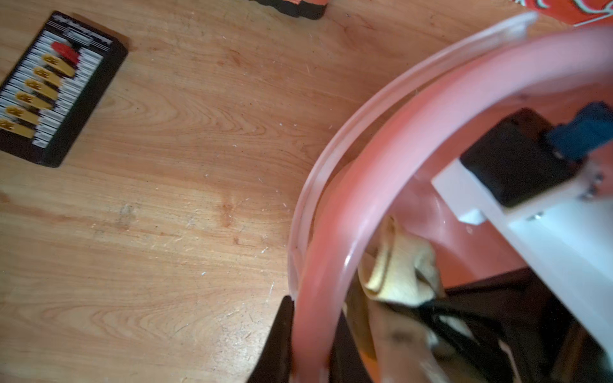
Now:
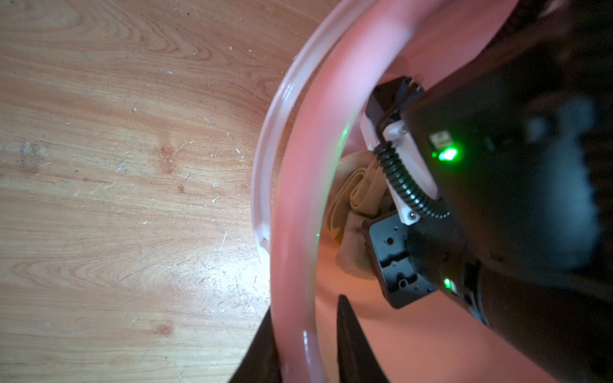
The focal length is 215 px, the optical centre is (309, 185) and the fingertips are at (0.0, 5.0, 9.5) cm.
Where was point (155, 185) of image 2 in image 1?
[215, 237]
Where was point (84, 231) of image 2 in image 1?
[153, 281]
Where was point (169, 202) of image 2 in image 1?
[225, 253]
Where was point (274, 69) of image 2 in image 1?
[314, 137]
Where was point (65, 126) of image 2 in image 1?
[155, 191]
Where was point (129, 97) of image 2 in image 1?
[203, 166]
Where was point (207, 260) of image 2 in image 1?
[254, 312]
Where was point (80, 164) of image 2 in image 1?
[160, 221]
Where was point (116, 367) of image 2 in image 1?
out of view
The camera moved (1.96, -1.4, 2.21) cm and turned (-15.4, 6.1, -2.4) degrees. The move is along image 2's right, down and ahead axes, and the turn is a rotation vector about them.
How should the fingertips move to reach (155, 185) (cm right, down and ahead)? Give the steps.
Match in image 1: (215, 237)
Lens distortion: small
With the camera's turn undone = (215, 237) rotated by (15.4, -6.1, 2.4) degrees = (188, 175)
Parallax in x = 188 − 155 = 33 px
Pixels from centre = 188 − 309 = -121 px
Depth = (focal length × move right − pixels from centre × move ahead) / parallax = (215 × 1.96 − (-121) × 2.21) / 33 = (421.4 − (-267.41)) / 33 = 688.81 / 33 = 20.9 cm
Right of the camera = (x − centre x) × depth / focal length = (155 − 309) × 20.9 / 215 = -15.0 cm
Down from the camera = (y − centre y) × depth / focal length = (185 − 185) × 20.9 / 215 = 0.0 cm
From the fingertips = (right, down, depth) − fingertips = (-15.0, 0.0, 20.9) − (0.0, 5.0, 9.5) = (-15.0, -5.0, 11.4) cm
Between the fingers? no
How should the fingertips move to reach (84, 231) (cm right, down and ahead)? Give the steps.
Match in image 1: (153, 281)
Lens distortion: small
With the camera's turn undone = (153, 281) rotated by (15.4, -6.1, 2.4) degrees = (127, 216)
Parallax in x = 127 − 84 = 43 px
Pixels from centre = 127 − 309 = -182 px
Depth = (focal length × move right − pixels from centre × move ahead) / parallax = (215 × 1.96 − (-182) × 2.21) / 43 = (421.4 − (-402.22)) / 43 = 823.62 / 43 = 19.2 cm
Right of the camera ≈ -20.2 cm
Down from the camera ≈ 3.8 cm
From the fingertips = (right, down, depth) − fingertips = (-20.2, 3.8, 19.2) − (0.0, 5.0, 9.5) = (-20.2, -1.2, 9.7) cm
Between the fingers? no
